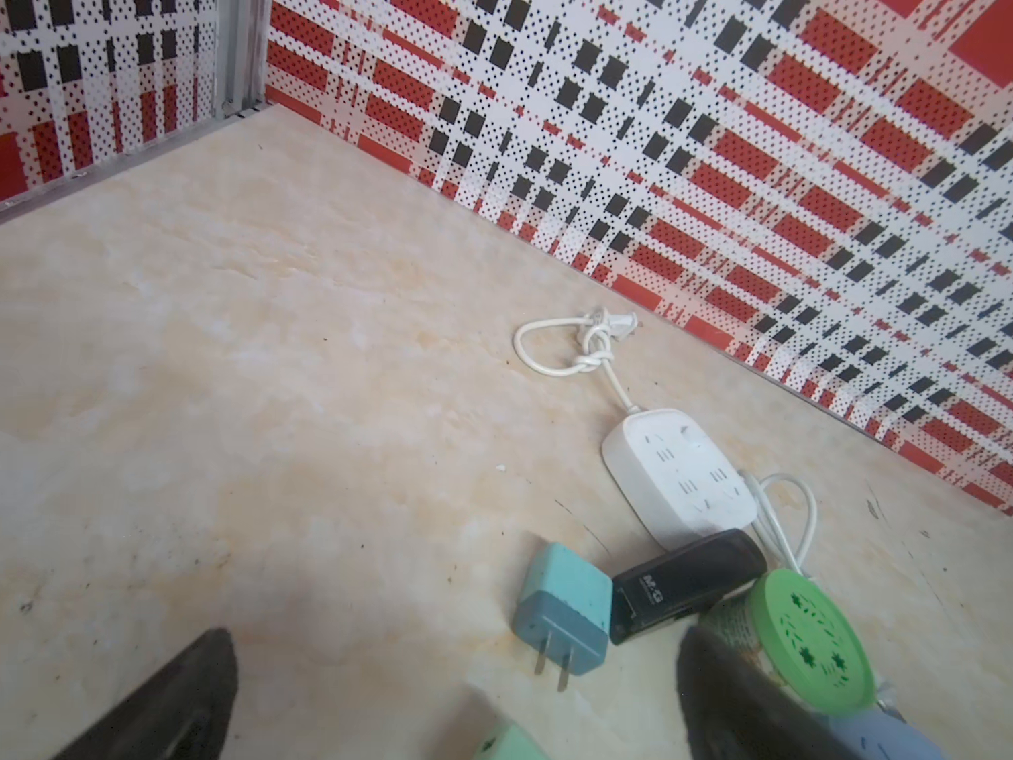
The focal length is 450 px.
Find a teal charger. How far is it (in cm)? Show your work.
Position in the image: (564, 602)
Edge pixels: (518, 605), (608, 630)
Apparent size = √((608 − 518)² + (630 − 605)²) = 93 px
Actual size ≈ 4.5 cm
Depth = focal length × actual size ÷ apparent size = 450 × 4.5 ÷ 93 = 21.8 cm
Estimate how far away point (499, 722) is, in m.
0.203
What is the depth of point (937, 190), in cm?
46.6
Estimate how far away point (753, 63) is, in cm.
43.3
